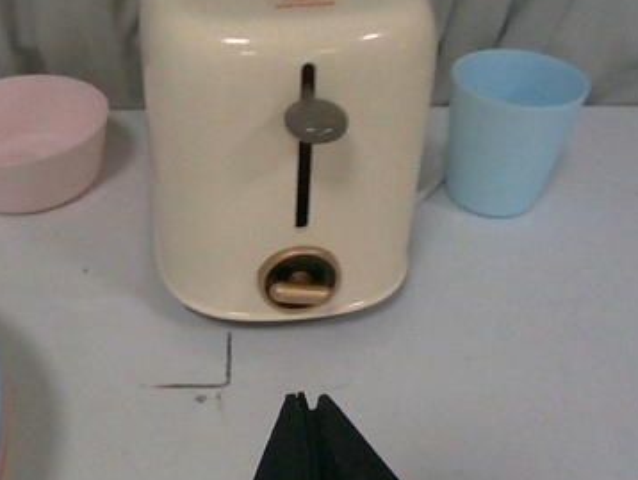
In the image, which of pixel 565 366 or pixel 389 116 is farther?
pixel 565 366

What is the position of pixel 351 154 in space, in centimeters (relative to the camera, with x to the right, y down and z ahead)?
(1.3, -3.6, 30.5)

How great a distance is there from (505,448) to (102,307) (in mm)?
210

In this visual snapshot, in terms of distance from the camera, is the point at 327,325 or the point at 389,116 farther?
the point at 327,325

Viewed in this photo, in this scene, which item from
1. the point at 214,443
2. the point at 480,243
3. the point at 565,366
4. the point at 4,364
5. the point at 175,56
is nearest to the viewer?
the point at 175,56

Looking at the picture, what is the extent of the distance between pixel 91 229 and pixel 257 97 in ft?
0.620

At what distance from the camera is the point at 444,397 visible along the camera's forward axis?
13.34 inches

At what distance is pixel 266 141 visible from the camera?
0.293 m

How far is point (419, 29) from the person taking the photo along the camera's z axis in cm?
30.1

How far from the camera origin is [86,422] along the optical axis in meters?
0.311

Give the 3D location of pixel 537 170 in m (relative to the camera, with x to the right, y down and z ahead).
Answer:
(0.127, -0.041, 0.439)

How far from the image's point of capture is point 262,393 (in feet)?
1.090

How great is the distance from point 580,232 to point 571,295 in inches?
2.49

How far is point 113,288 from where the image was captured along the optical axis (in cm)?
38.5

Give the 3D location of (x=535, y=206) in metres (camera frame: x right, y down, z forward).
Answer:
(0.136, -0.021, 0.474)

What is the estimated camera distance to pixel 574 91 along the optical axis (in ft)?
1.412

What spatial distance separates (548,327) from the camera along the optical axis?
1.259ft

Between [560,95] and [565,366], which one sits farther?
[560,95]

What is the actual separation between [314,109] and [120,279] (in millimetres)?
176

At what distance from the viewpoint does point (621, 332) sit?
387mm

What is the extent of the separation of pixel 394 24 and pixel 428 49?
22 millimetres

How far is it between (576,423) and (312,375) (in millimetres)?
119

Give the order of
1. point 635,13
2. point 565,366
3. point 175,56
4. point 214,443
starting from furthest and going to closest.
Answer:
point 635,13 > point 565,366 > point 214,443 > point 175,56
